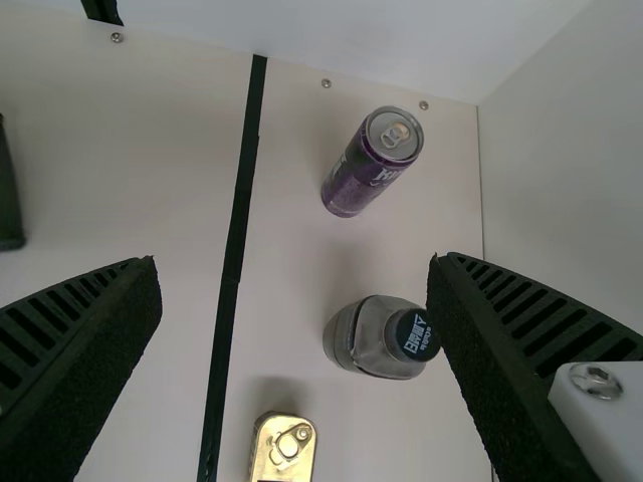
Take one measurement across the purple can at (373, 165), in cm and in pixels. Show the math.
Physical span: about 5.3 cm
Opposite edges: (350, 142), (390, 183)
Span in pixels = sqrt((390 - 350)^2 + (183 - 142)^2) = 57 px
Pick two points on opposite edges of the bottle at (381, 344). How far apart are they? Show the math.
Physical span: about 6.5 cm
Opposite edges: (377, 377), (387, 296)
Span in pixels = sqrt((387 - 377)^2 + (377 - 296)^2) = 82 px
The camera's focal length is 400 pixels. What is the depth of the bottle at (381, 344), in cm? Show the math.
Depth = focal length * physical span / span in pixels = 400 * 6.5 / 82 = 31.7 cm
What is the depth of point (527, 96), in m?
0.469
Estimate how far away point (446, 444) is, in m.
0.435
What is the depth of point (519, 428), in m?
0.062
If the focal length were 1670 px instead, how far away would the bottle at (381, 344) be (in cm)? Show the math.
Depth = focal length * physical span / span in pixels = 1670 * 6.5 / 82 = 132.4 cm
